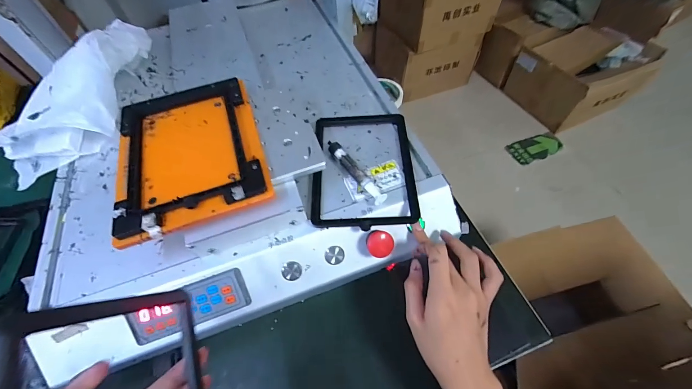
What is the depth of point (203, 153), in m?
0.325
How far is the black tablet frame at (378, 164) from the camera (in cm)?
36.4
